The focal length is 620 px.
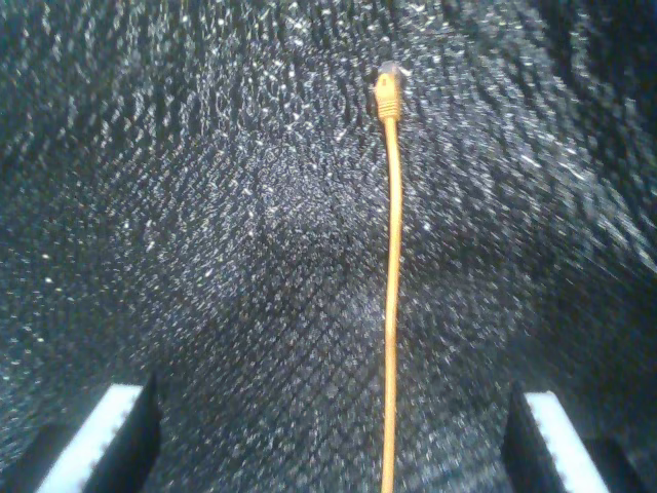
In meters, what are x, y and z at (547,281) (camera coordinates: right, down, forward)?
(0.120, 0.021, 0.356)

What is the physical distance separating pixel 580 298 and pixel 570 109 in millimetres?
111

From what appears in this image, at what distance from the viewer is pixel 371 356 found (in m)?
0.35

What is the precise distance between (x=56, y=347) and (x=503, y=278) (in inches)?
9.93

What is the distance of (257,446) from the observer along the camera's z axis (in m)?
0.34

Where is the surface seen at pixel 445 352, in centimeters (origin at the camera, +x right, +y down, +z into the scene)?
(6.1, 6.0, 34.8)

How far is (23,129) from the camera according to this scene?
37.0 centimetres

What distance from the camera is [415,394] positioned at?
34.4cm

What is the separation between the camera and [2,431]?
0.34 metres

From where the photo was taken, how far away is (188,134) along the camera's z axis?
0.37 m

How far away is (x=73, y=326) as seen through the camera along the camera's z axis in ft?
1.15

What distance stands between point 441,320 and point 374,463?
8.5 centimetres

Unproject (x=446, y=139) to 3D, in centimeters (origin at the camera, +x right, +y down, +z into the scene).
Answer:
(6.5, -6.2, 36.8)

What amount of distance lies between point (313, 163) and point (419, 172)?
0.06 meters

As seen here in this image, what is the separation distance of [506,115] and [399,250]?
0.336 ft

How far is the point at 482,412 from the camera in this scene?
0.34 m

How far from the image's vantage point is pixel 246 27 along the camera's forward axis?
1.244 feet

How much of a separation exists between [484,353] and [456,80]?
161 mm
